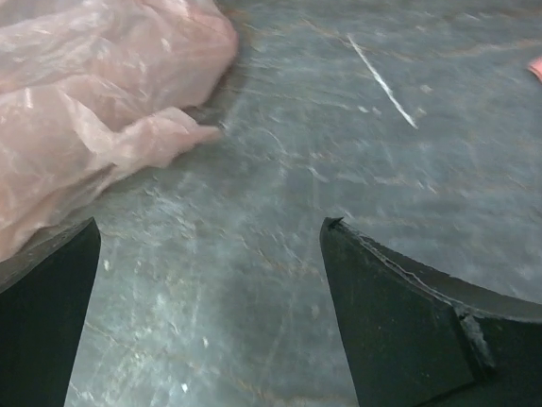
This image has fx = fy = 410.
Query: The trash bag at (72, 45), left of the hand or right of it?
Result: left
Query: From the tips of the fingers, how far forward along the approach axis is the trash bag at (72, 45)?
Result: 10.0 cm
